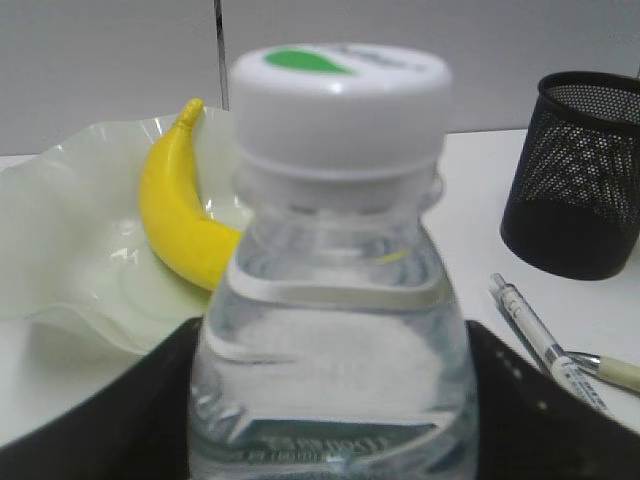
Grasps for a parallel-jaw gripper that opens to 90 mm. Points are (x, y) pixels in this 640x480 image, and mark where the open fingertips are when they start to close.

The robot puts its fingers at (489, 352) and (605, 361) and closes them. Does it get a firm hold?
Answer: No

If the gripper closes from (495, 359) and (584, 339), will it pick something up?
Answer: Yes

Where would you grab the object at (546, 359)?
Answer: [[504, 344], [560, 333]]

